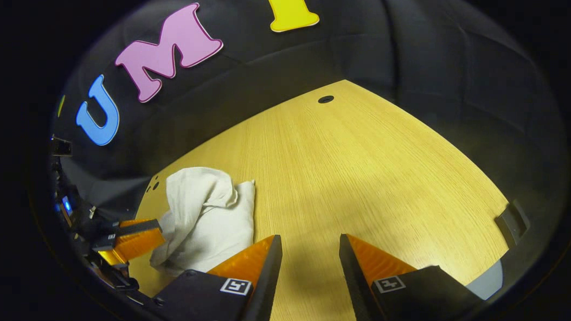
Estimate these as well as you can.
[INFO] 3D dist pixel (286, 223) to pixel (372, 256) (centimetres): 19.1
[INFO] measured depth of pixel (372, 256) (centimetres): 9.4
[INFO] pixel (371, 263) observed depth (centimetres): 8.5
